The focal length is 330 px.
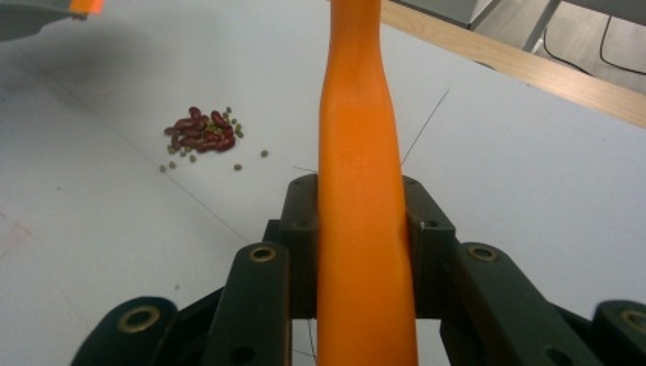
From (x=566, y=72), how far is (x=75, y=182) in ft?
1.629

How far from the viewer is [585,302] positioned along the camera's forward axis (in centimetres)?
19.7

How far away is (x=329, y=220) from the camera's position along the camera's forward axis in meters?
0.084

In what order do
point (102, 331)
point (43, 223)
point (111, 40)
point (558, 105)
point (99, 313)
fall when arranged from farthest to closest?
point (111, 40)
point (558, 105)
point (43, 223)
point (99, 313)
point (102, 331)

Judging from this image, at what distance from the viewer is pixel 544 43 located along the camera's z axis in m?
1.618

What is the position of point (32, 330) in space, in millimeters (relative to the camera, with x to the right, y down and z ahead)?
(-157, 80, 179)

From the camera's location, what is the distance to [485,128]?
28.7cm

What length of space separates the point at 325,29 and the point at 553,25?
1.934m

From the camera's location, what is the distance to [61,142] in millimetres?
261

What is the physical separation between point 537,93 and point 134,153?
0.366 metres

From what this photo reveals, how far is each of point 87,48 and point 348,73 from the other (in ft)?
1.162

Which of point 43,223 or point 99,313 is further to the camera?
point 43,223

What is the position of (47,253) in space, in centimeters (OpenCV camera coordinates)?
(-17.1, 4.5, 20.5)

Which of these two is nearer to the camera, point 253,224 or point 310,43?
point 253,224

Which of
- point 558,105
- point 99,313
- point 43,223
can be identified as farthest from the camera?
point 558,105

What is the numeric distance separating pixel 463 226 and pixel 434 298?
0.539ft

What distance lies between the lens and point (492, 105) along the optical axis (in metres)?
0.306

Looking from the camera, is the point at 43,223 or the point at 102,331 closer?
the point at 102,331

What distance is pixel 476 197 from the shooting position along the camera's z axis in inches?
9.54

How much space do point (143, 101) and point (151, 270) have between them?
0.542 feet

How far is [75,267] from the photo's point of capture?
0.657ft

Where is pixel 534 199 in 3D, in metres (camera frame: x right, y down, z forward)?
(0.156, 0.012, 0.242)

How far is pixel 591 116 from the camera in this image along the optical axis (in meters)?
0.300
